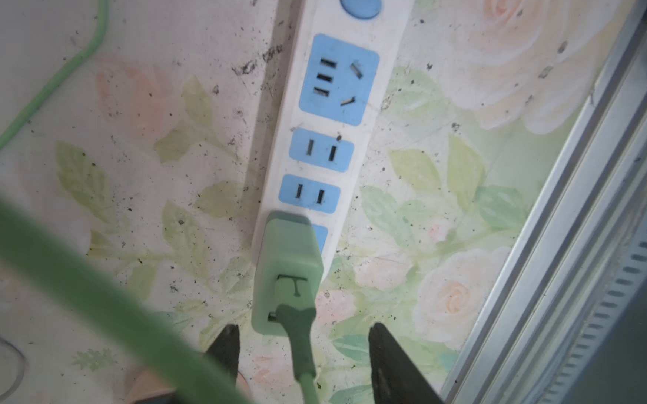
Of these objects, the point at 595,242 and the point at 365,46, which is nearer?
the point at 365,46

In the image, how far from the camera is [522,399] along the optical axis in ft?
0.84

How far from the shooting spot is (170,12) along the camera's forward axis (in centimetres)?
13.1

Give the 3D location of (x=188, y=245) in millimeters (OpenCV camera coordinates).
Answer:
(-97, 29, 174)

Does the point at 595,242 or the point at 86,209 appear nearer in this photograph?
the point at 86,209

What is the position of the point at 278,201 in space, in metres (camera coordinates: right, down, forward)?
(-0.027, 0.000, 0.142)

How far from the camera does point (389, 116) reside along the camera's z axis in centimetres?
16.3

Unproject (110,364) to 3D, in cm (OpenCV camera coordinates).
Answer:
(-17.8, 12.8, 19.8)

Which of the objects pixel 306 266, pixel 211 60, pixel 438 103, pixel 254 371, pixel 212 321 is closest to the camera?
pixel 306 266

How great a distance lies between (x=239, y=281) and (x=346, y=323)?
9.4 cm

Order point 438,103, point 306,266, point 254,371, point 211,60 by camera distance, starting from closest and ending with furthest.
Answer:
point 306,266, point 211,60, point 438,103, point 254,371

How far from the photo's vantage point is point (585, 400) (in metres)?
0.25

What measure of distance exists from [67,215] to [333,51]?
7.76 inches

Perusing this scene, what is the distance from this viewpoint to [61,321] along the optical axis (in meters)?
0.18

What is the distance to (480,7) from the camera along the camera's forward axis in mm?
151

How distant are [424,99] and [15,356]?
1.179 ft

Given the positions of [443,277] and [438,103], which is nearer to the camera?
[438,103]

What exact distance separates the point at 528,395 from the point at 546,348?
0.172 ft

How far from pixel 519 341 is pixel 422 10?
0.876 ft

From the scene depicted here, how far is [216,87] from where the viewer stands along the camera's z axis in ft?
0.48

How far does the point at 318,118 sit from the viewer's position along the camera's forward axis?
131mm

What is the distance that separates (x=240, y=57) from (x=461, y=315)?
25.0 centimetres

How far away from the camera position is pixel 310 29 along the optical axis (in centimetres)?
11.8
